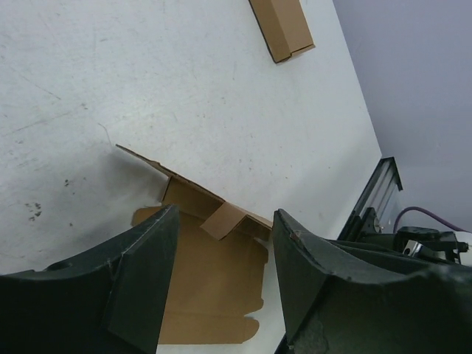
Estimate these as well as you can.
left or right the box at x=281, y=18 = Right.
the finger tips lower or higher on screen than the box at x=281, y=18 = Lower.
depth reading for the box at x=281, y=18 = 37.0cm.
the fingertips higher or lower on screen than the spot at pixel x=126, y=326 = Higher.
